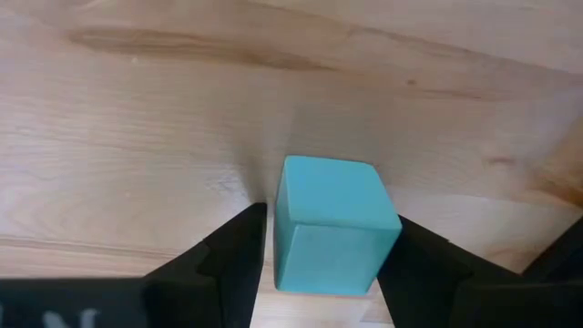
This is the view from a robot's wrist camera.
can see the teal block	yes
